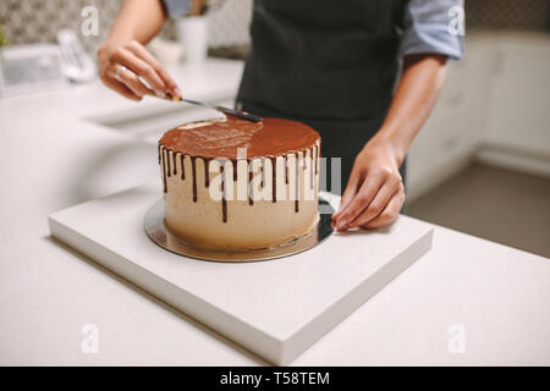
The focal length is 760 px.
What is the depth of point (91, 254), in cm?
99.0
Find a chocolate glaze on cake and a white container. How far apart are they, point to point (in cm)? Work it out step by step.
Chocolate glaze on cake: at (230, 144), depth ≈ 96.5 cm
White container: at (193, 38), depth ≈ 234.7 cm
Difference across the image ≈ 46.2 cm
Depth difference = 234.7 − 96.5 = 138.2 cm
Straight-line distance = √(difference across the image² + depth difference²) = √(46.2² + 138.2²) = 145.7 cm
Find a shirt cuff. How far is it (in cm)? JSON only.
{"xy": [432, 40], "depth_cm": 117.8}
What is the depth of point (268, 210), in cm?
95.1
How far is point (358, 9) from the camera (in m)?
1.296
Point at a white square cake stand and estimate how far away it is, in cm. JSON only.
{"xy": [247, 287], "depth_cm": 88.4}
